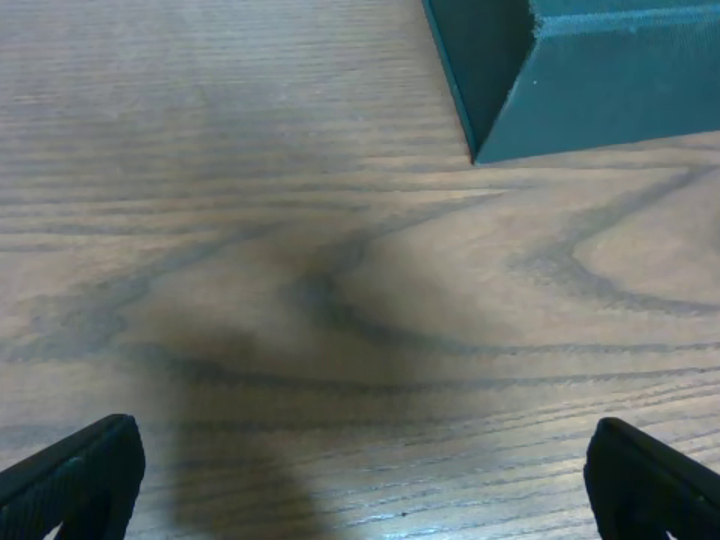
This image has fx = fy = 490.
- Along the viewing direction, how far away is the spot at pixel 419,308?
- 20.7 cm.
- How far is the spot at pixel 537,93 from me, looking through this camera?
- 18.9 cm.
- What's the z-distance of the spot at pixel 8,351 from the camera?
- 18.9 cm.
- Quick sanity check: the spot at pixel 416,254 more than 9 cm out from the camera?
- Yes.
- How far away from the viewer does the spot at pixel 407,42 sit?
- 25.5 cm.
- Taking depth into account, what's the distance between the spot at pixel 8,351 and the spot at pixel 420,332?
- 16.4 cm.
